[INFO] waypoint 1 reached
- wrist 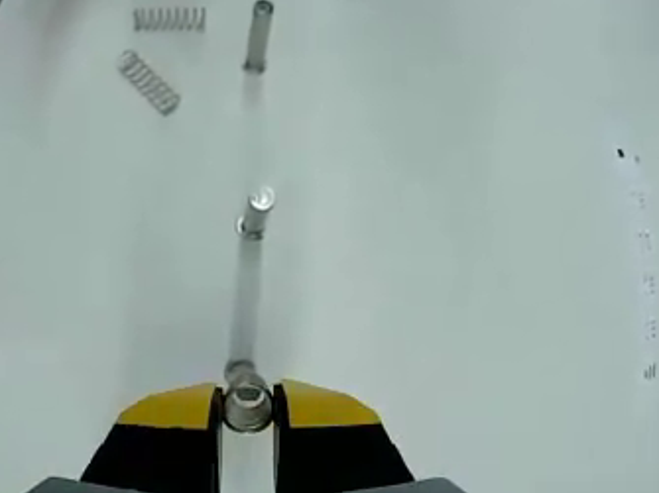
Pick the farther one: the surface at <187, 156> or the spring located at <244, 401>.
surface at <187, 156>
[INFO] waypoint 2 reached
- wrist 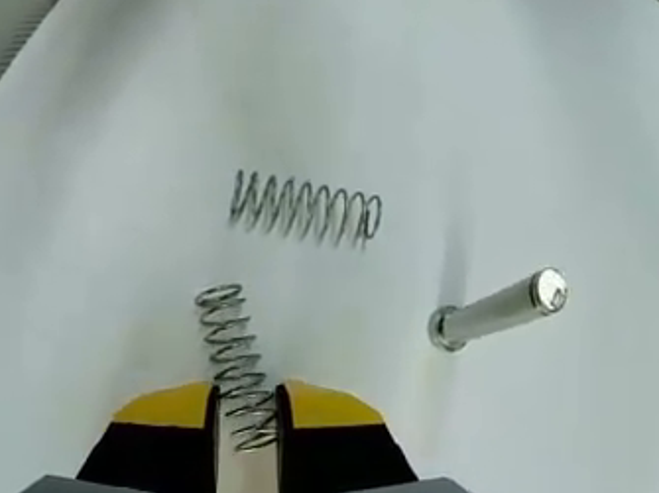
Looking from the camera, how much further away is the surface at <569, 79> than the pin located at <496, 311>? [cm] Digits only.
11.0
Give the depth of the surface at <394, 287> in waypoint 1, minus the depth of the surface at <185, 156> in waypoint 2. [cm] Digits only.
10.2
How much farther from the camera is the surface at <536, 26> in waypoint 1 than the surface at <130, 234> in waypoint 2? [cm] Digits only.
21.9
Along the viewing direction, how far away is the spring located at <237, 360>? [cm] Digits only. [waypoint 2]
12.7
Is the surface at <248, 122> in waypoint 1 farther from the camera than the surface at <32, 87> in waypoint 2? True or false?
true
